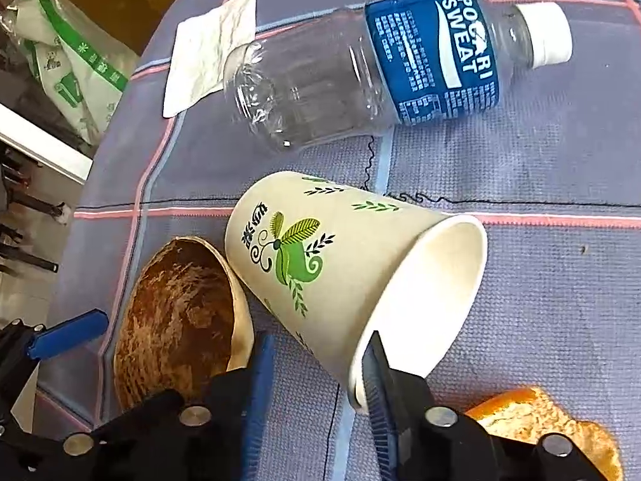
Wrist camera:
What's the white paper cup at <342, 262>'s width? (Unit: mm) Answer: 60 millimetres
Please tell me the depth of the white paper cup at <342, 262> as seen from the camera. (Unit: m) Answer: 0.117 metres
